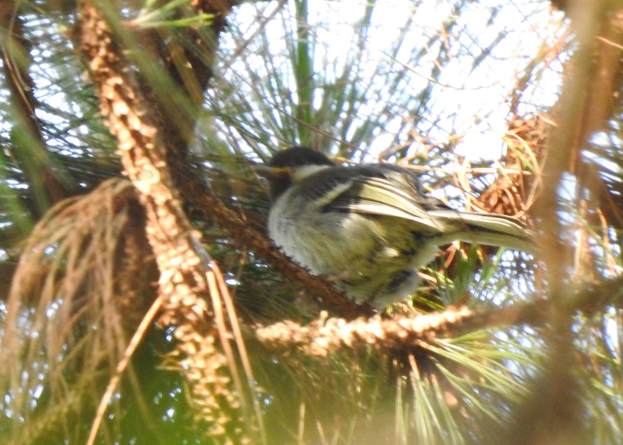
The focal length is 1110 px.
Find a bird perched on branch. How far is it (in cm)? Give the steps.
Position in the image: (369, 223)
Endpoints: (272, 202), (530, 251)
Span in pixels = sqrt((530 - 272)^2 + (251 - 202)^2) = 263 px
Real span: about 11.2 cm
Depth = focal length * real span / span in pixels = 1110 * 11.2 / 263 = 47.3 cm
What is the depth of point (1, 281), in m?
0.331
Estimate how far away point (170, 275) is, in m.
0.303
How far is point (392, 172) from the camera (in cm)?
46.8
